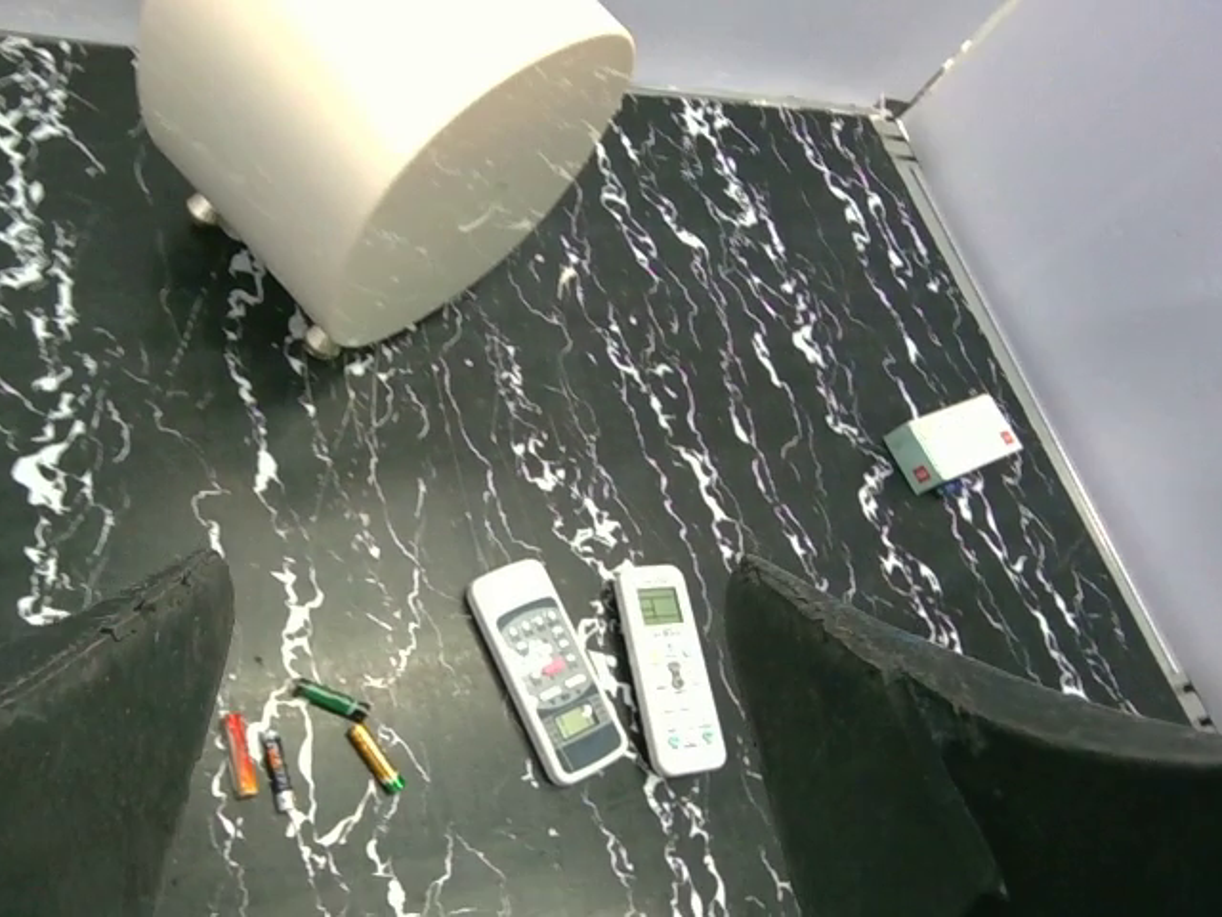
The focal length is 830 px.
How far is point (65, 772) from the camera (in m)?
0.091
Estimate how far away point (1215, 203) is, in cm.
70.0
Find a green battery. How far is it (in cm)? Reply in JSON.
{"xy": [327, 698], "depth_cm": 46.4}
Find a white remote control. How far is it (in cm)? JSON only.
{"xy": [562, 705], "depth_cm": 49.7}
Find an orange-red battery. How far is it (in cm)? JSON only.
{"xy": [243, 768], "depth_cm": 43.3}
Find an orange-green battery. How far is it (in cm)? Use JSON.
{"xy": [359, 736], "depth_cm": 46.1}
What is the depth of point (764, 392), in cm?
68.6
